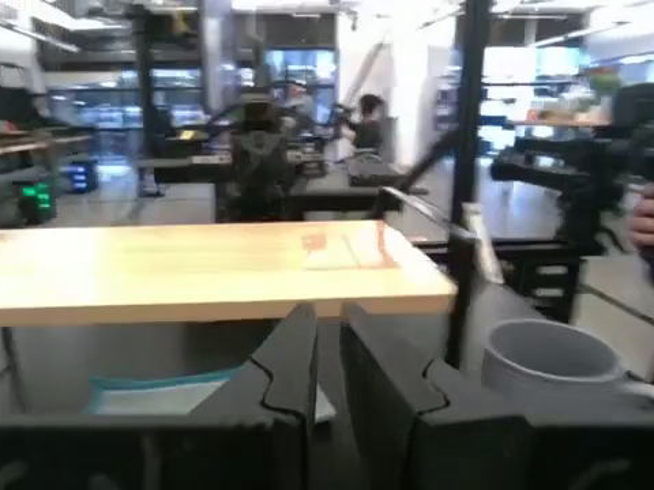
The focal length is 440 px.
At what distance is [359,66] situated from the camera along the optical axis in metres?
4.172

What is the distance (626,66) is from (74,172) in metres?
5.335

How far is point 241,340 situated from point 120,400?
159mm

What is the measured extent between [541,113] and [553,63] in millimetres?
452

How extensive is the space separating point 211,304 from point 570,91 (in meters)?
4.797

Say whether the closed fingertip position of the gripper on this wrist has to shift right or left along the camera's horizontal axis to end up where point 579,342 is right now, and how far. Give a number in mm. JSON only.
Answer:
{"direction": "right", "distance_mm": 183}

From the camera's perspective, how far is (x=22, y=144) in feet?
13.458

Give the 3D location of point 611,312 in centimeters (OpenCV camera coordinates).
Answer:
(148.2, 35.5, 243.2)

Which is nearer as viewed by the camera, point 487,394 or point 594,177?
point 487,394

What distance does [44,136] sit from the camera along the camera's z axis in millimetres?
4306

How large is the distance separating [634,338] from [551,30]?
3.163 metres

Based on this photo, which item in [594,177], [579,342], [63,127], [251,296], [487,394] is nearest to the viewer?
[487,394]

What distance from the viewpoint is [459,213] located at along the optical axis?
0.789 meters

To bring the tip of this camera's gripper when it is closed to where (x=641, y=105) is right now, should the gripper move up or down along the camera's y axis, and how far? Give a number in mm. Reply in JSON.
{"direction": "up", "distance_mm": 241}

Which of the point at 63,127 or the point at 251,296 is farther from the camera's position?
the point at 63,127

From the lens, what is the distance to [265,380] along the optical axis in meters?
0.066

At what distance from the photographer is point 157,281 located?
0.913 feet

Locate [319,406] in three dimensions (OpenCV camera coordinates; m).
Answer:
(-0.007, 0.137, 0.374)

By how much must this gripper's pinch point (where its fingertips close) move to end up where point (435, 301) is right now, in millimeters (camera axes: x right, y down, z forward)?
(64, 14, 163)

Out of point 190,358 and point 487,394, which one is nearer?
point 487,394

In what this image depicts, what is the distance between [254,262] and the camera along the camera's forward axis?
1.043 ft

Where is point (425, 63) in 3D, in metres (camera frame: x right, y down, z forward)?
(0.910, -1.700, 4.218)

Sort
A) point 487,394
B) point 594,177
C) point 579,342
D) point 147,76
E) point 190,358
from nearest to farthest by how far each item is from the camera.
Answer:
point 487,394
point 579,342
point 190,358
point 594,177
point 147,76

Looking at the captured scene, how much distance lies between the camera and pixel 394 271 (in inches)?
12.01

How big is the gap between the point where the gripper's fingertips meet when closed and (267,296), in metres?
0.160

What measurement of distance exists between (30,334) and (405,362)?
57.3 centimetres

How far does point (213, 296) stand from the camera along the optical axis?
0.861ft
